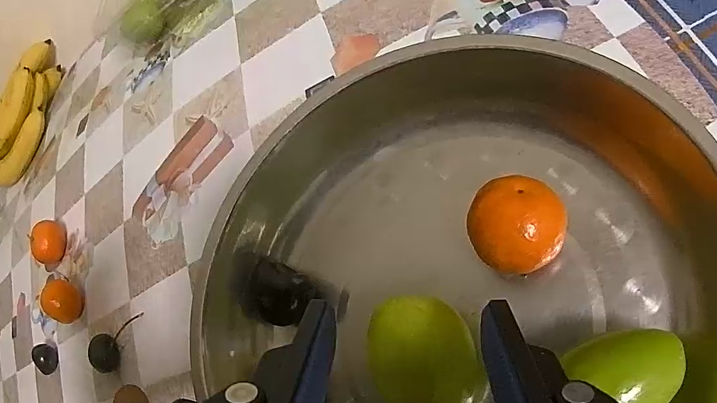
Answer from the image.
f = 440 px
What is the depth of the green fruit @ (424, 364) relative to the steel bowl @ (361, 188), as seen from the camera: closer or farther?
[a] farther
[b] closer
b
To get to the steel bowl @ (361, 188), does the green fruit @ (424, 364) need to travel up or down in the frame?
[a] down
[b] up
b
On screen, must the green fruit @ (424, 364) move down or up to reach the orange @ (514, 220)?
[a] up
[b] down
a
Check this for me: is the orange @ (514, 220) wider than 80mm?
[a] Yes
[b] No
b
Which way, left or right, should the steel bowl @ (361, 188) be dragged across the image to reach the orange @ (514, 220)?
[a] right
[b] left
a
